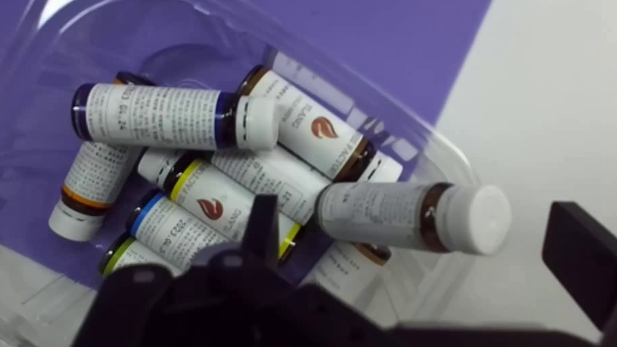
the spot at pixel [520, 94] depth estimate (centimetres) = 23.2
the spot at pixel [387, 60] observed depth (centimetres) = 23.5
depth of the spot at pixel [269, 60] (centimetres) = 23.6
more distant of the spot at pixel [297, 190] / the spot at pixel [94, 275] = spot at pixel [94, 275]
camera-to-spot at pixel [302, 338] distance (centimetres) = 8.6
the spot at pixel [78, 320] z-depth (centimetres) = 26.4
